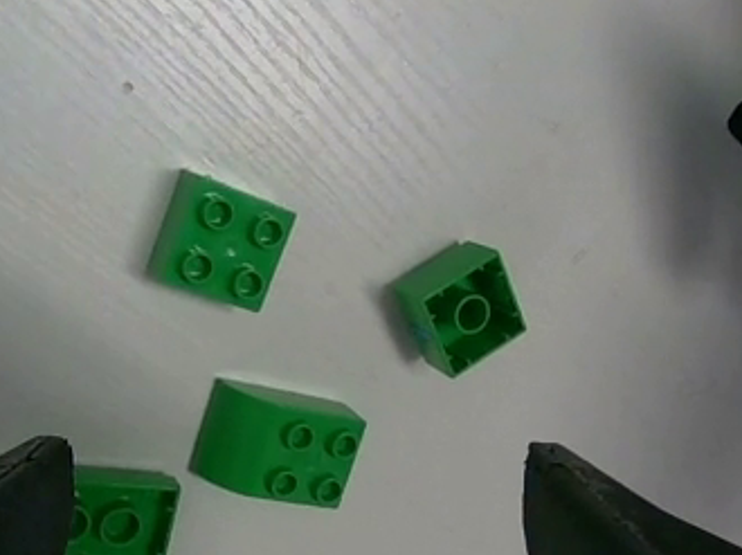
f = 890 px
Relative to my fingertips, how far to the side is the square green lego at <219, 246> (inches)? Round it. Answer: Left by 1 in.
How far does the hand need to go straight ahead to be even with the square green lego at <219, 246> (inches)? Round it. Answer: Around 4 in.
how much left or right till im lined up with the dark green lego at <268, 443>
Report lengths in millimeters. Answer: Left by 13 mm.
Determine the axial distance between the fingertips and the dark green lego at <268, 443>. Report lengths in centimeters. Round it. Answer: Around 7 cm.
